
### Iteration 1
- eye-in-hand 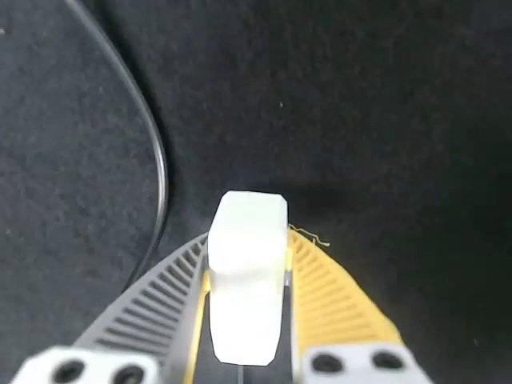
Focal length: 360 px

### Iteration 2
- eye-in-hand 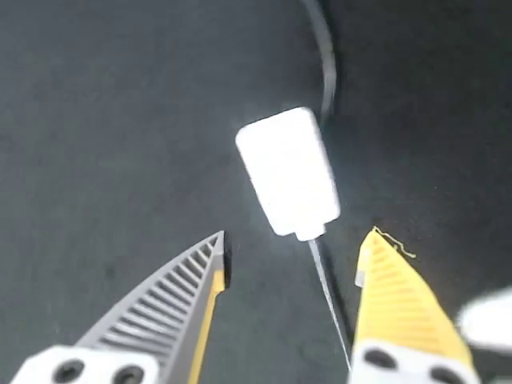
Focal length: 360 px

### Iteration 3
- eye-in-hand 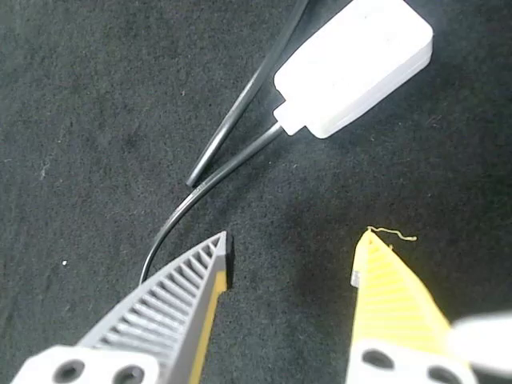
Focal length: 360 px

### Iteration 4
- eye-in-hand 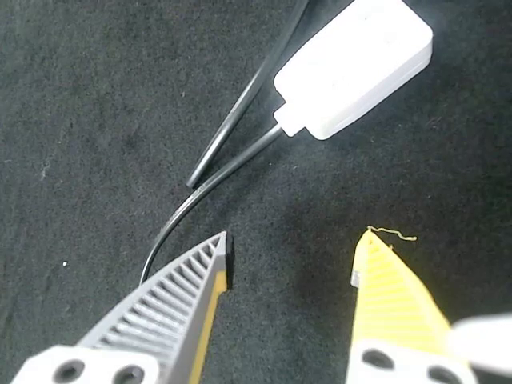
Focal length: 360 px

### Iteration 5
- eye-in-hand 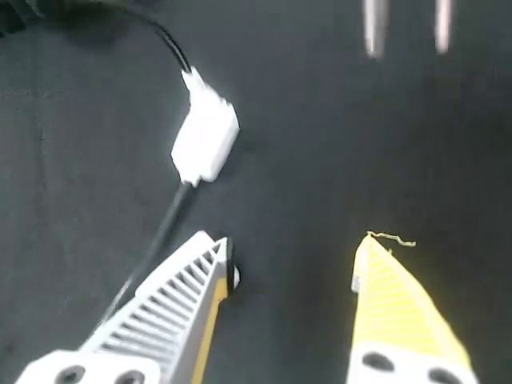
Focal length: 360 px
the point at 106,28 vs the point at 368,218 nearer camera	point at 368,218
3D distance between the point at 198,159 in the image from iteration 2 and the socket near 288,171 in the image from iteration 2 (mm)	64
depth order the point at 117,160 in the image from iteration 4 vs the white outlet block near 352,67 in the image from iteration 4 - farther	point at 117,160 in the image from iteration 4
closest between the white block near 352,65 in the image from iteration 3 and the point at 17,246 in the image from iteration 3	white block near 352,65 in the image from iteration 3
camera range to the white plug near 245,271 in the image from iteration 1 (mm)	105
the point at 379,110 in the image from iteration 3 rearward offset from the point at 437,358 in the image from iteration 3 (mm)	60
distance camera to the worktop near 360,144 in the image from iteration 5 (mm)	237
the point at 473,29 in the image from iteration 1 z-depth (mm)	109
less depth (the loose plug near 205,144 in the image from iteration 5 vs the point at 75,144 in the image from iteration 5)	loose plug near 205,144 in the image from iteration 5
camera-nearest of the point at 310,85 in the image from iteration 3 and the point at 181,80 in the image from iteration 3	point at 310,85 in the image from iteration 3
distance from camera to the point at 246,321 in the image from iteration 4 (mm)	145
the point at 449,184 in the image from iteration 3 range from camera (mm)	124
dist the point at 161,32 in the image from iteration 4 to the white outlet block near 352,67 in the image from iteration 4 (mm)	105
